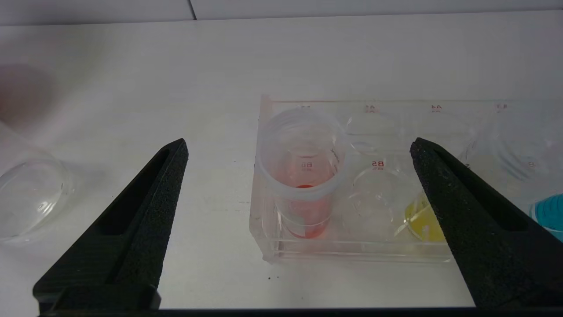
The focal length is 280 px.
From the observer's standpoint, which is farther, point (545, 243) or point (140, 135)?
point (140, 135)

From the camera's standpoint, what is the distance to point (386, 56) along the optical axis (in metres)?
0.284

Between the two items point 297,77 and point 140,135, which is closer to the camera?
point 140,135

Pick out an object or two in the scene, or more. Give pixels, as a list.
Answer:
- red-pigment test tube (303, 185)

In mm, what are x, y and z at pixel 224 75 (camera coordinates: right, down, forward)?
(-54, -82, 285)

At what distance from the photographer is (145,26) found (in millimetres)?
330

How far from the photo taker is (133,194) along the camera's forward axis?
87 mm

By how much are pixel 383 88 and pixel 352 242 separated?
14.9 centimetres

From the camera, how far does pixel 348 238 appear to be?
0.652ft

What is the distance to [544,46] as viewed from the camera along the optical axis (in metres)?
0.279

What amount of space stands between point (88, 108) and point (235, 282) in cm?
22.0

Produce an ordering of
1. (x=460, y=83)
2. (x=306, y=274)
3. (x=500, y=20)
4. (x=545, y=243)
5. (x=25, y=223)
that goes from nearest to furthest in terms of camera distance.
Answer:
1. (x=545, y=243)
2. (x=306, y=274)
3. (x=25, y=223)
4. (x=460, y=83)
5. (x=500, y=20)

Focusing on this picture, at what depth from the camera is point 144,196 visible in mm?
87

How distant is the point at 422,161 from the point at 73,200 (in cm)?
25.4

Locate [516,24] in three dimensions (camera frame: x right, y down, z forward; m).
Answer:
(0.250, -0.138, 0.296)

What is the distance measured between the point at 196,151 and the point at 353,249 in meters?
0.149

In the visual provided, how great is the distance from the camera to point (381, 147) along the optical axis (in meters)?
0.229

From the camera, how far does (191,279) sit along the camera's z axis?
194mm
